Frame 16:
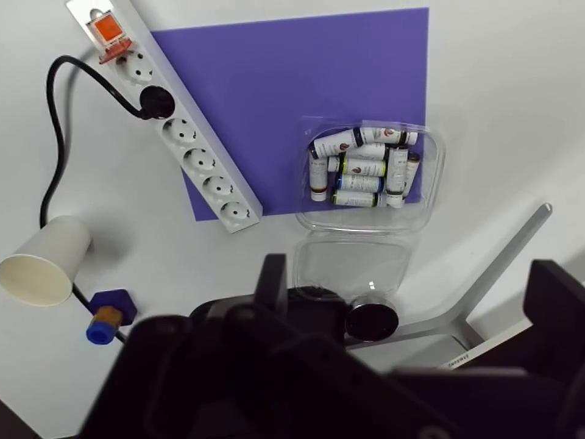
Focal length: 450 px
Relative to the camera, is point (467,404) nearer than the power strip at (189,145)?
yes
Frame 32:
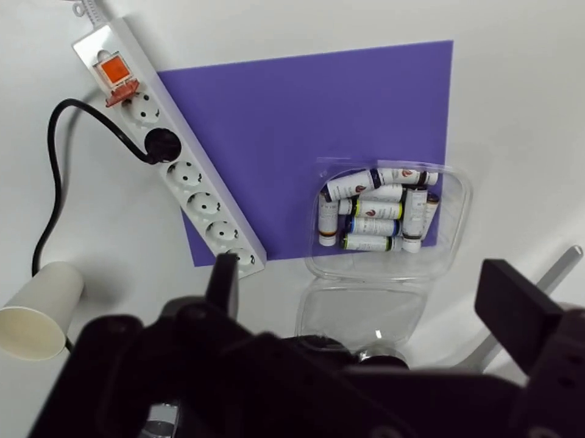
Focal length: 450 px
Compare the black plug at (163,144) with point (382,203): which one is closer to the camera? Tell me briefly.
The black plug at (163,144), it seems.
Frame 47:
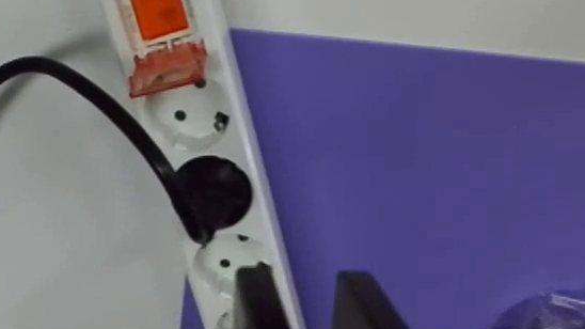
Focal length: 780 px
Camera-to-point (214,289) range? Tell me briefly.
Roughly 40.1 cm from the viewpoint.
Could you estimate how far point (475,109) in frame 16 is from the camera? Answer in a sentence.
Point (475,109) in frame 16 sits about 56.5 cm away.
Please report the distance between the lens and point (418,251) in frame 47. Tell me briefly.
About 44.4 cm from the camera.
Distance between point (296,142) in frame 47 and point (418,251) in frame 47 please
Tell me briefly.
Roughly 9.4 cm.
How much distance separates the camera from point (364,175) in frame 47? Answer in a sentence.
It's roughly 42.5 cm from the lens.
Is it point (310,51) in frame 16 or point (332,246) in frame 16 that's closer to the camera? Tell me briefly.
Going with point (310,51) in frame 16.
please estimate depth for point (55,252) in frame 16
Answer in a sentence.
Point (55,252) in frame 16 sits about 59.8 cm away.
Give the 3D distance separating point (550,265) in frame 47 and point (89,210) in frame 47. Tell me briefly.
Looks like 25.3 cm.
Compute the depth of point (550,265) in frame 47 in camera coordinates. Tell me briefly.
45.1 cm.
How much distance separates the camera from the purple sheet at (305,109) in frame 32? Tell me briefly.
51.2 cm or so.
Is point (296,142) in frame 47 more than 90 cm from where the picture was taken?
no
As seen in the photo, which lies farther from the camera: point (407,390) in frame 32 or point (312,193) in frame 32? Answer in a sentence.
I think point (312,193) in frame 32.
